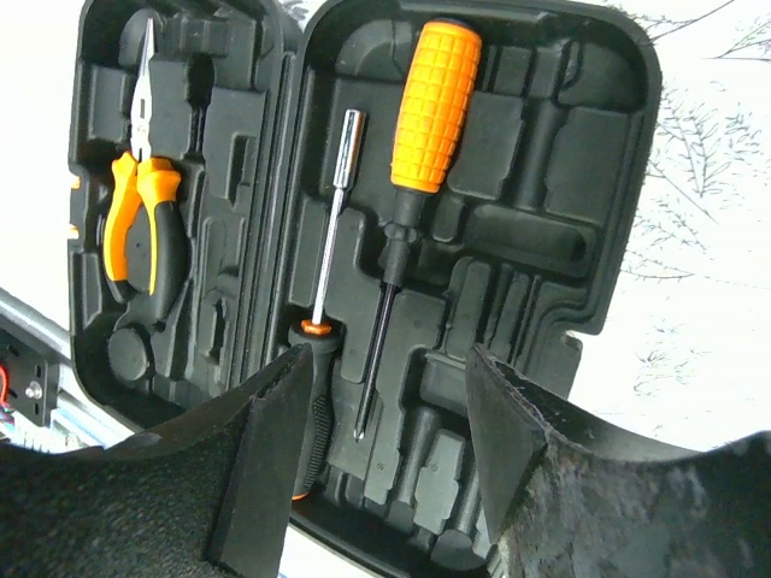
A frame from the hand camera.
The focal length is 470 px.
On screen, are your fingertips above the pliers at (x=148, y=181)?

no

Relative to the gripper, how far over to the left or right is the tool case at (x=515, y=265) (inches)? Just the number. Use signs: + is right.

2.0

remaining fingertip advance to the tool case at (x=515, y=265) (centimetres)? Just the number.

4.7

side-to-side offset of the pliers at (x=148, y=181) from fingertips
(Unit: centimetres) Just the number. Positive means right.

-13.3

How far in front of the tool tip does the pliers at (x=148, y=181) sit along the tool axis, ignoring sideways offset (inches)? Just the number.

5.2

